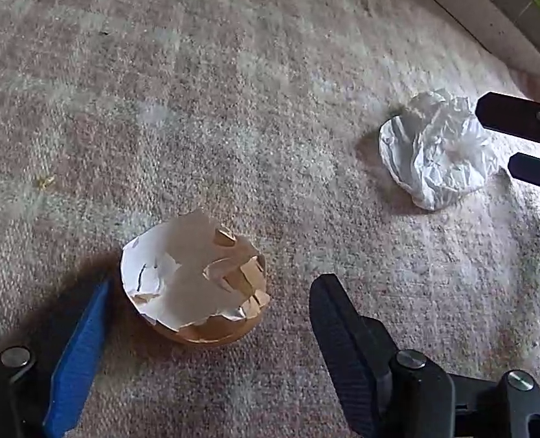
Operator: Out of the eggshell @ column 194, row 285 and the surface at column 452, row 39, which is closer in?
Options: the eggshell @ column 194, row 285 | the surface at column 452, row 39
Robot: the eggshell @ column 194, row 285
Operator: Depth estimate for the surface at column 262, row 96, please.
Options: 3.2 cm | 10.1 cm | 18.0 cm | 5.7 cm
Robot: 18.0 cm
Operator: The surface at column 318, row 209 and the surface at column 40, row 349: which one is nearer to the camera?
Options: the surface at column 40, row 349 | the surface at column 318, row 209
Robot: the surface at column 40, row 349
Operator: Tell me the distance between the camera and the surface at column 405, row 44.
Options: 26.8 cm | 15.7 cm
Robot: 26.8 cm
